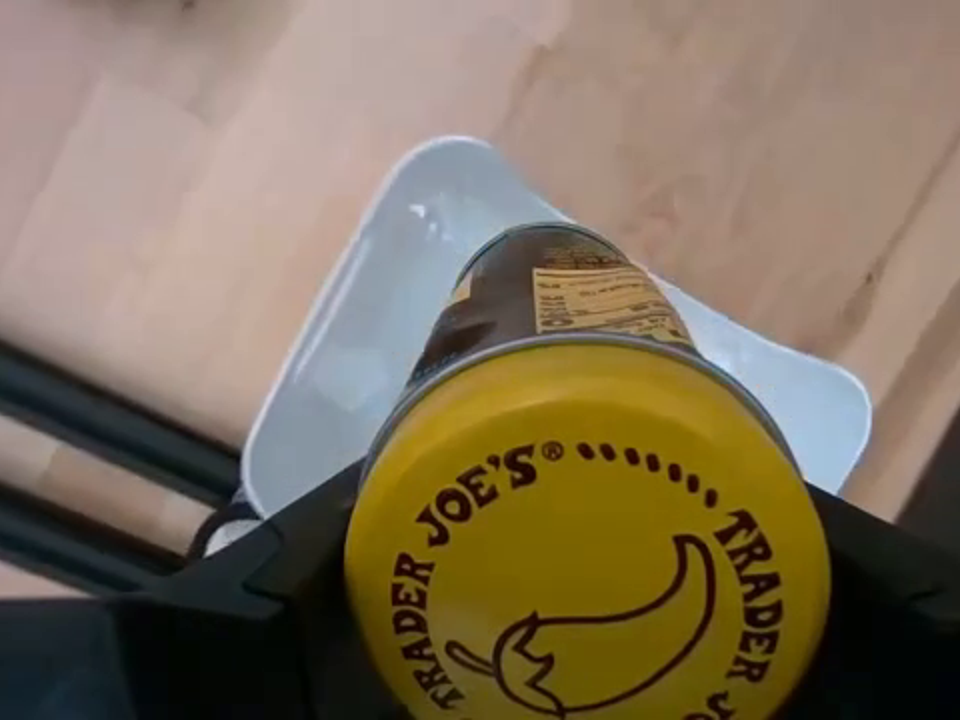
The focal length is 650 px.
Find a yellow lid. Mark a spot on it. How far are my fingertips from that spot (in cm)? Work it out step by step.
Where the fingertips would meet: at (553, 480), depth ≈ 11.0 cm
Yellow lid: at (589, 563), depth ≈ 6.1 cm
Ahead = object depth − fingertip depth = 6.1 − 11.0 = -4.9 cm
Right of the fingertips ≈ -0.1 cm
Down from the fingertips ≈ -0.1 cm
Straight-line distance = √(ahead² + right² + down²) = √((-4.9)² + (-0.1)² + (-0.1)²) = 4.9 cm
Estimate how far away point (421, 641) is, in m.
0.065
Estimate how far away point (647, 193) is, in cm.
28.5
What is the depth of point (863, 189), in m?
0.305
